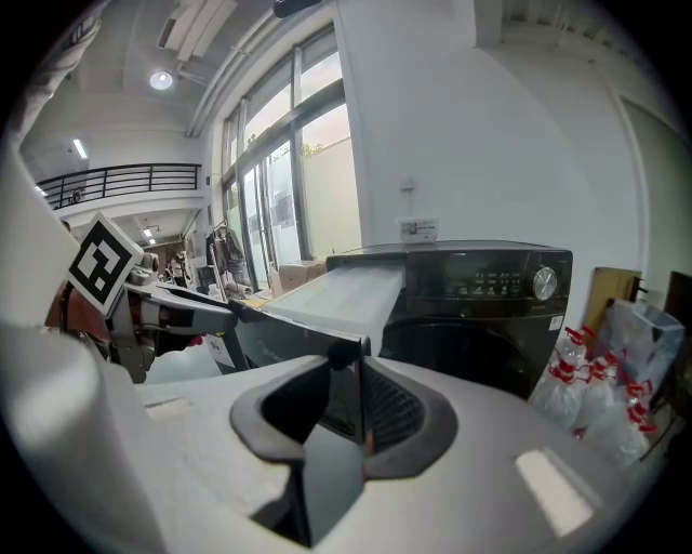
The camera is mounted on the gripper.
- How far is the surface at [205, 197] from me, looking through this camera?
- 2.99 m
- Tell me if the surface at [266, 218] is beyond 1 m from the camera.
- yep
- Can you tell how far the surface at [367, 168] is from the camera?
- 1.08 m
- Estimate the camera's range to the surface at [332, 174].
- 1.57 m
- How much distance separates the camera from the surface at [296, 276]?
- 1.50 m
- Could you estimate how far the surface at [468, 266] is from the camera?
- 0.27 m
